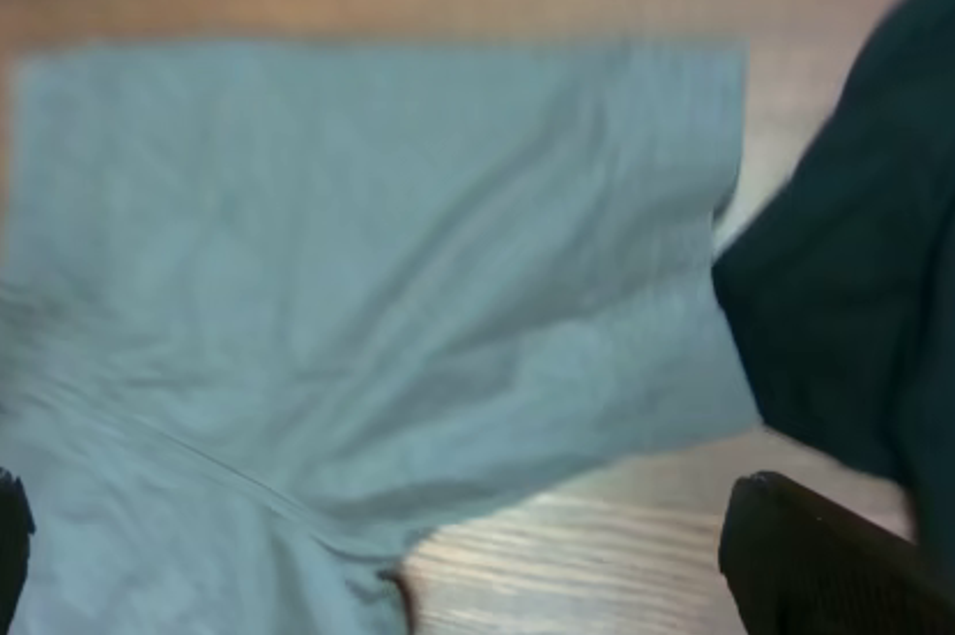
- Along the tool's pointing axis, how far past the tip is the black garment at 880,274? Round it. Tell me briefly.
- 25 centimetres forward.
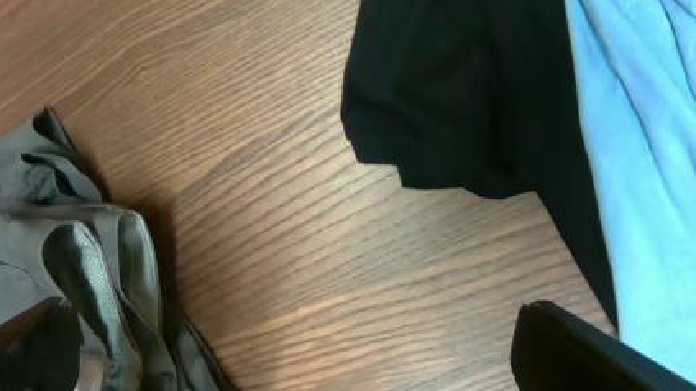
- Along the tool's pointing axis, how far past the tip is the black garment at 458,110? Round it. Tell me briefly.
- 22 centimetres forward.
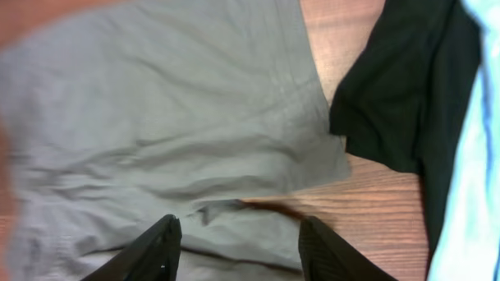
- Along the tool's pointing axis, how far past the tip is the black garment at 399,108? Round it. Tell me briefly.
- 21 centimetres forward.
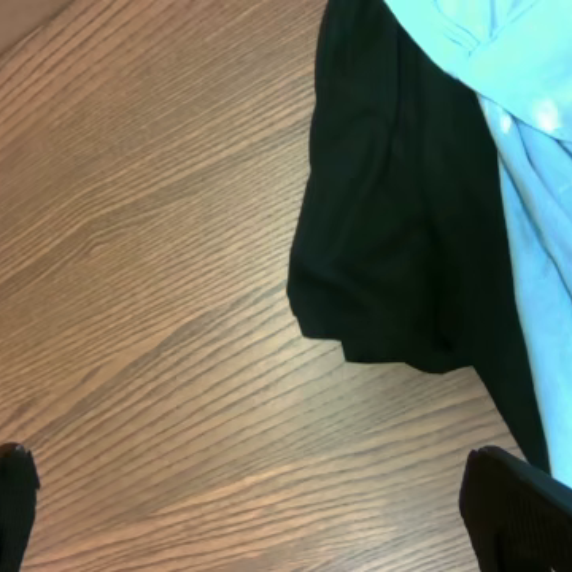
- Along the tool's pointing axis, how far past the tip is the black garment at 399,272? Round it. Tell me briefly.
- 22 centimetres forward.
